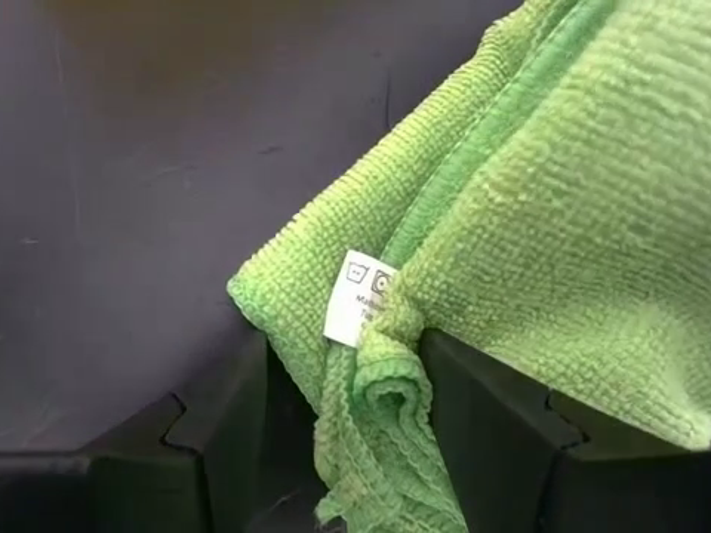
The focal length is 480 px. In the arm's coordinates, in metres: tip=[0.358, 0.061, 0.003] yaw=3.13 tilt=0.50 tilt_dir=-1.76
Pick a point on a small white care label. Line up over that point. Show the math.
Small white care label: at (359, 293)
Spot straight below the gripper: (347, 354)
Error right in the picture ≈ 0.002 m
Error up in the picture ≈ 0.014 m
Picture right, in the arm's axes = (cos(yaw), sin(yaw)) = (cos(3.13), sin(3.13)) = (-1.000, 0.012)
Picture up, in the arm's axes = (-sin(yaw), cos(yaw)) = (-0.012, -1.000)
Move = error right × picture right + error up × picture up = 0.002 × (-1.000, 0.012) + 0.014 × (-0.012, -1.000) = (-0.002, -0.014) m
Goal = tip + move = (0.358, 0.061) + (-0.002, -0.014) = (0.356, 0.047) m
Length of the move = √((-0.002)² + (-0.014)²) = 0.014 m
Lined up already (within 0.02 m)? 0.014 < 0.02, so yes
